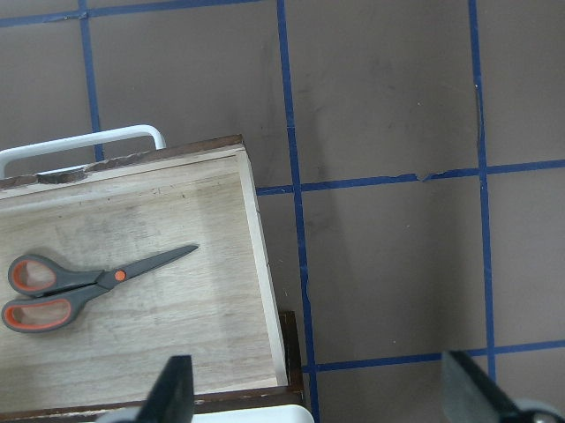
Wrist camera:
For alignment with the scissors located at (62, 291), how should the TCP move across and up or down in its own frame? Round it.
You'd move 23 cm to the left and 4 cm down.
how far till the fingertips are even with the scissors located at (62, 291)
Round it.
24 cm more.
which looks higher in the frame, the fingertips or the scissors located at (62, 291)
The scissors located at (62, 291) is higher in the frame.
